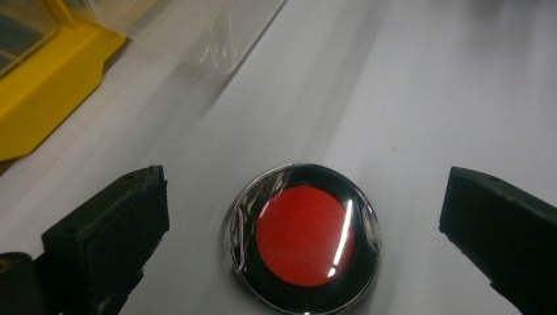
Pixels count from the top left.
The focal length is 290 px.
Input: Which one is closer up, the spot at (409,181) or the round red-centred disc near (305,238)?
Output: the round red-centred disc near (305,238)
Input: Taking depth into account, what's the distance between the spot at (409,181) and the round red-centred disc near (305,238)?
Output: ~6.2 centimeters
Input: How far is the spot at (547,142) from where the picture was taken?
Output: ~15.5 centimeters
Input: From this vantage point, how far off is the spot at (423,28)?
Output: ~19.6 centimeters
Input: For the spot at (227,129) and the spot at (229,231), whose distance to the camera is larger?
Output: the spot at (227,129)
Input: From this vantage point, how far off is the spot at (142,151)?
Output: ~13.7 centimeters
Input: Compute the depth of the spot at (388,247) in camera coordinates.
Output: ~12.4 centimeters
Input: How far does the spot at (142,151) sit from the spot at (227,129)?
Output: ~4.3 centimeters
